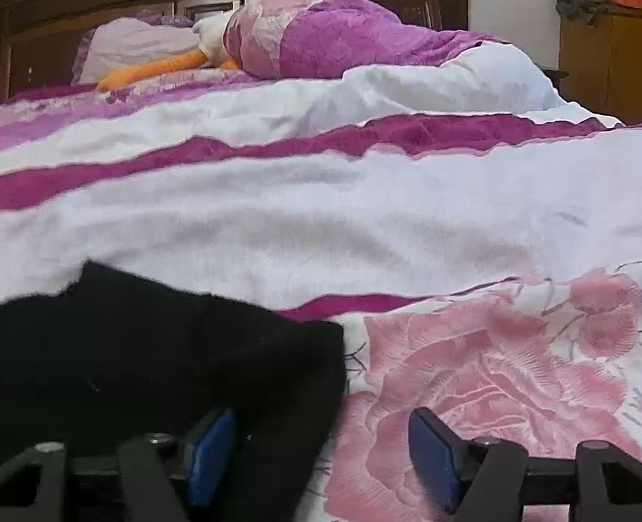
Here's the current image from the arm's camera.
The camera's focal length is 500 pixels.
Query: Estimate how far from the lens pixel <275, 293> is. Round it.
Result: It's about 9 inches away.
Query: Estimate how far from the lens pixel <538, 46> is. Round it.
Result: It's about 79 inches away.
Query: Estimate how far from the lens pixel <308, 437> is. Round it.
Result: It's about 6 inches away.
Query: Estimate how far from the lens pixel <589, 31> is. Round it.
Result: It's about 69 inches away.
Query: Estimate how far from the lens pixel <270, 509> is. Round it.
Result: It's about 5 inches away.
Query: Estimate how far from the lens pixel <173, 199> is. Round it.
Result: It's about 12 inches away.
